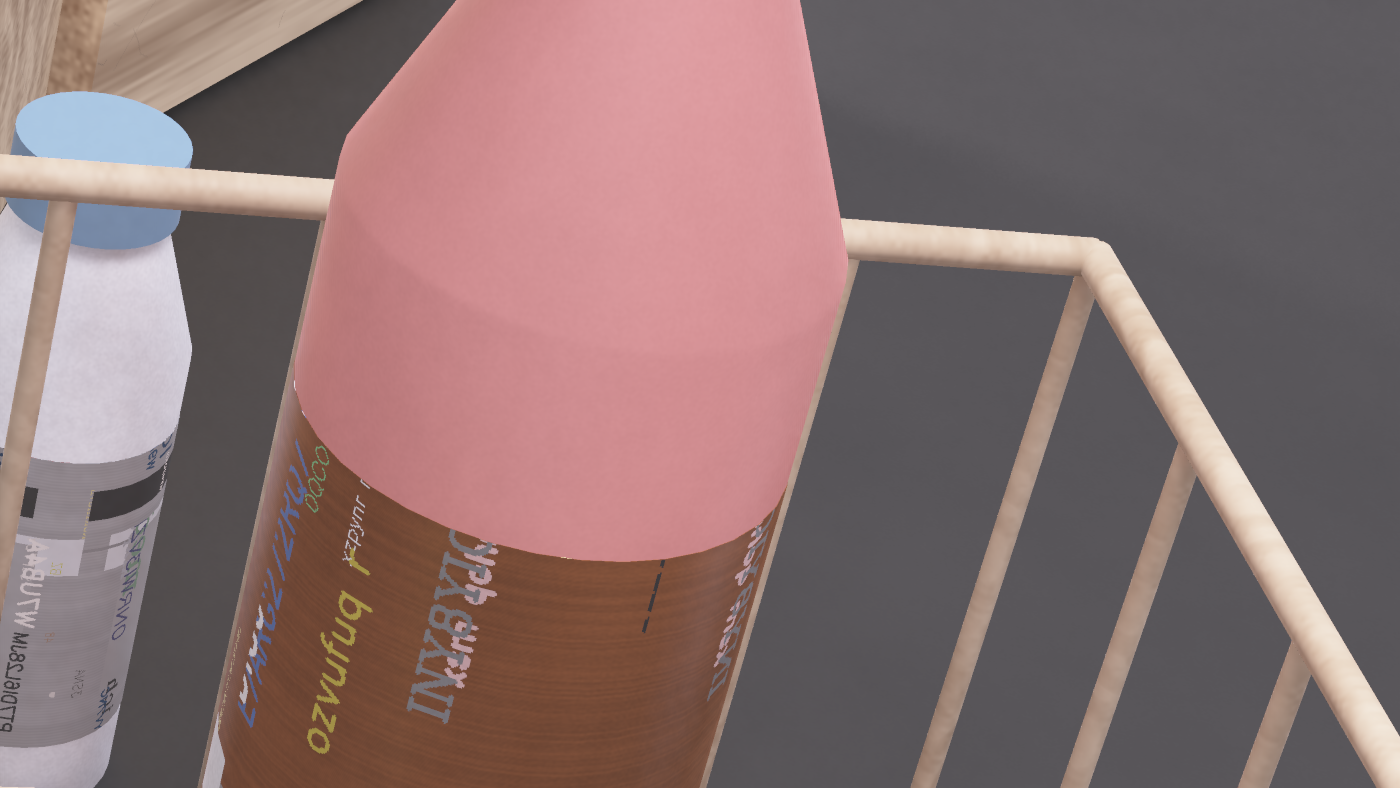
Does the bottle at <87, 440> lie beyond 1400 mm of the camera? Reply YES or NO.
NO.
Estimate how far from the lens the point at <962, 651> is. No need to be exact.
819 mm.
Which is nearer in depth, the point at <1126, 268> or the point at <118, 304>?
The point at <118, 304>.
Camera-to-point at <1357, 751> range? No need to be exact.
668 mm.
